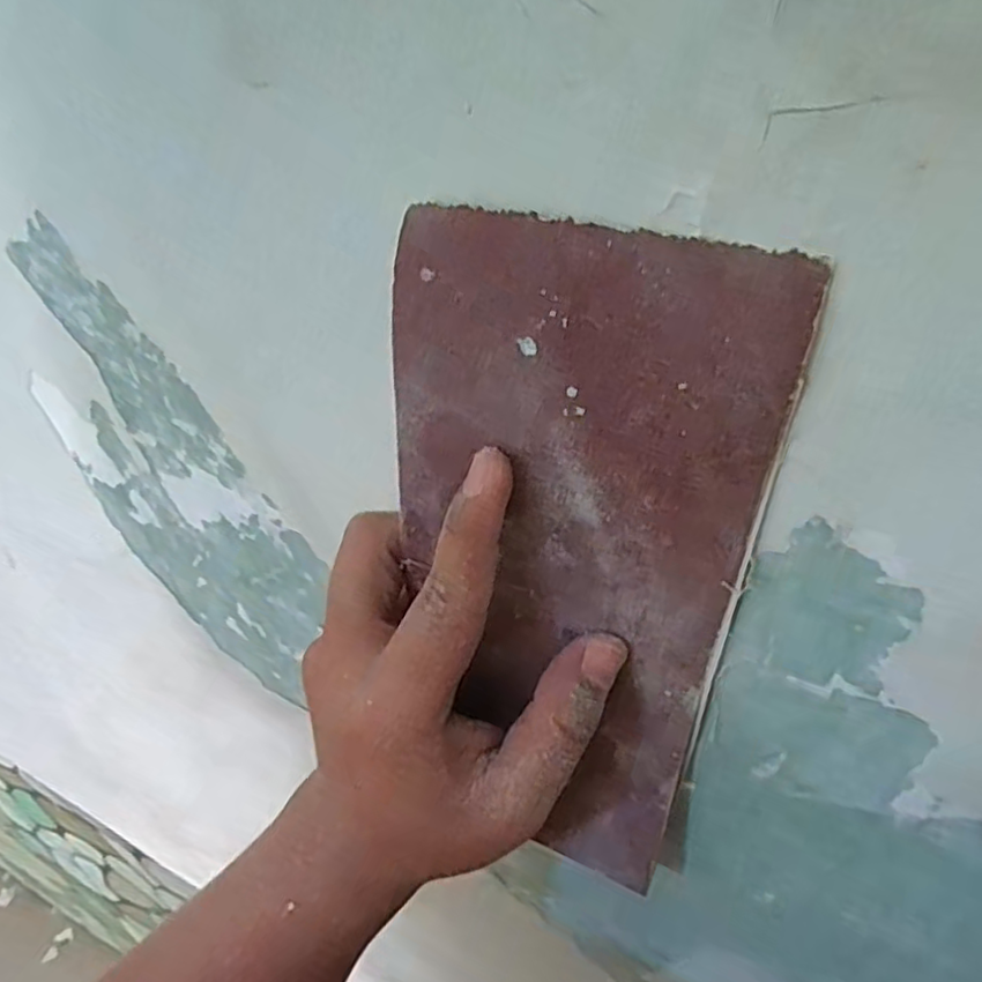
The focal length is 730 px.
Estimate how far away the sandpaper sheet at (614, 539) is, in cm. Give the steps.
Edges: (710, 240), (554, 851)
Actual span ≈ 19.6 cm
Apparent span = sqrt((710 - 554)^2 + (851 - 240)^2) = 631 px
Distance from the camera = focal length * actual span / apparent span = 730 * 19.6 / 631 = 22.7 cm
